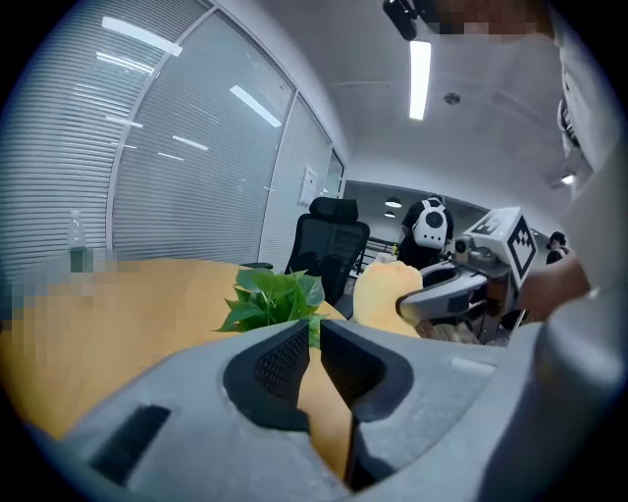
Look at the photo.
1. How far into the scene is point (336,221), counting from the camera?
[A] 980 mm
[B] 545 mm
[C] 1763 mm
A
2. is point (436,182) further away than 2000 mm from cam
[A] No
[B] Yes
B
3. Which is the closer of the two, point (218,162) or point (190,271)?
[A] point (190,271)
[B] point (218,162)
A
4. how far away is point (214,200) from the camera in this shot
[A] 861 mm
[B] 502 mm
[C] 1475 mm
A
5. How far off is point (202,210) from point (336,221)?
[A] 3410 mm
[B] 449 mm
[C] 882 mm
[D] 1735 mm
C
6. What distance separates point (202,210) from the camera?
[A] 804 mm
[B] 411 mm
A
7. Tell me how far into the scene point (383,117) sits, measured from the camera.
[A] 2270 mm
[B] 4097 mm
A
8. how far is it point (436,182) to point (218,162)
[A] 3569 mm
[B] 1827 mm
A
